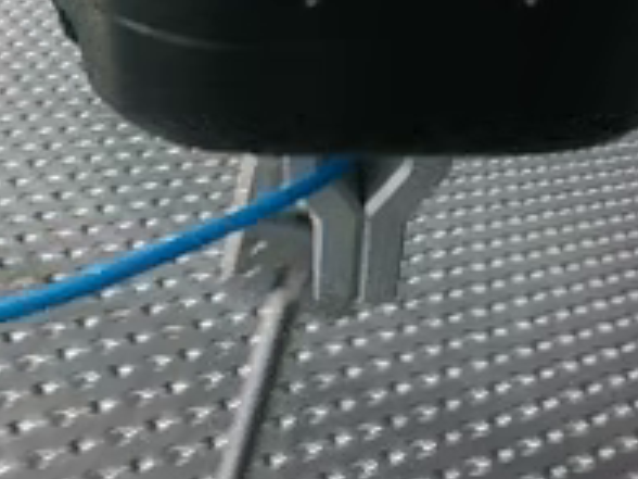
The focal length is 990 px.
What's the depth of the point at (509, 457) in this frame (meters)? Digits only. 0.371
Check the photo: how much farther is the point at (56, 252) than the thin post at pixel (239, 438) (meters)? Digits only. 0.143
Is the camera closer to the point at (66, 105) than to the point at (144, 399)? No
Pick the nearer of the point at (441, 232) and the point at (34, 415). point at (34, 415)
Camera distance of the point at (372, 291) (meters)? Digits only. 0.168
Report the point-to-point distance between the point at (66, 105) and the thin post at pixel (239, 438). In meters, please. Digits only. 0.299
